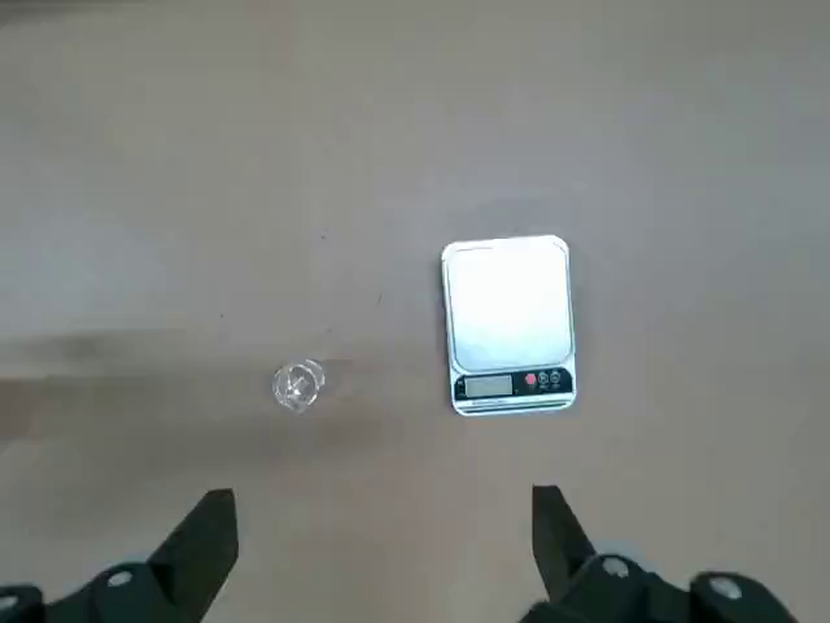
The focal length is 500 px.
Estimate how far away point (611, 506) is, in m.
0.612
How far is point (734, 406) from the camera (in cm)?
60.5
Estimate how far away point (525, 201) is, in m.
0.594
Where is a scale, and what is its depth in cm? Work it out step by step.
Position in the image: (511, 349)
Edge pixels: (504, 239), (515, 413)
Size in pixels = sqrt((515 - 504)^2 + (413 - 239)^2) = 174 px
Actual size ≈ 20.3 cm
Distance from the camera = focal length * actual size / size in pixels = 500 * 20.3 / 174 = 58.3 cm
